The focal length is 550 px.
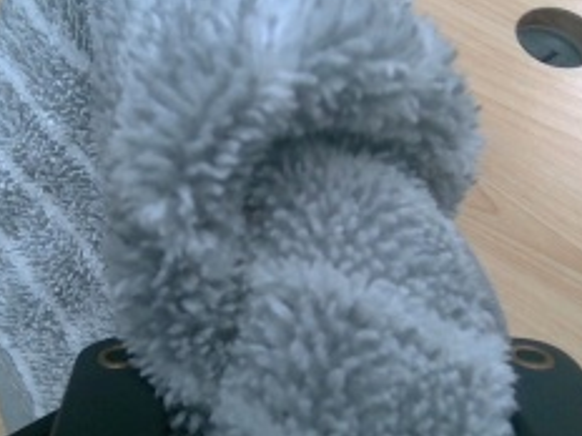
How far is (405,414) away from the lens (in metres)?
0.064

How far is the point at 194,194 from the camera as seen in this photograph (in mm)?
69

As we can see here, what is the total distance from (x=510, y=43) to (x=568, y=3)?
2.20 inches

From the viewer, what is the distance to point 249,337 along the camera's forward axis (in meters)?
0.068

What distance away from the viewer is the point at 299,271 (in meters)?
0.069

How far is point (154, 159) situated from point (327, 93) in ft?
0.078

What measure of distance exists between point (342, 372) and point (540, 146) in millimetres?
287

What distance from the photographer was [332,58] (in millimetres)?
71

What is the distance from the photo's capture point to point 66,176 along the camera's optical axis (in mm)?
122

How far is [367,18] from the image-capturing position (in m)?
0.073

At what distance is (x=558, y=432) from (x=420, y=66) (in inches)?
1.88

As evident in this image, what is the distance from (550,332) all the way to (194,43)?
24.8 centimetres

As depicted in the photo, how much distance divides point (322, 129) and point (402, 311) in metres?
0.026

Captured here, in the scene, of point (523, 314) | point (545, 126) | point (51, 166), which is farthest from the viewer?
point (545, 126)

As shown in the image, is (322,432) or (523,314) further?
(523,314)

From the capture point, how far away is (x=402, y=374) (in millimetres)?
65

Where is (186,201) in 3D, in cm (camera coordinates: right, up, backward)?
(-1.3, 0.2, -6.9)

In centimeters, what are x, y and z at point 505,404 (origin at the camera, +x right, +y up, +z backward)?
(2.6, -2.3, -6.7)

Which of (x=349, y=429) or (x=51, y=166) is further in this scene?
(x=51, y=166)

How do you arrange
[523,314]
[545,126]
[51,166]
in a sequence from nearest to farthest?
[51,166]
[523,314]
[545,126]

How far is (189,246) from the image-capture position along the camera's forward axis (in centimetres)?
6.9

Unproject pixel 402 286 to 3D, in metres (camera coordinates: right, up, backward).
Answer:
(0.014, -0.009, -0.070)
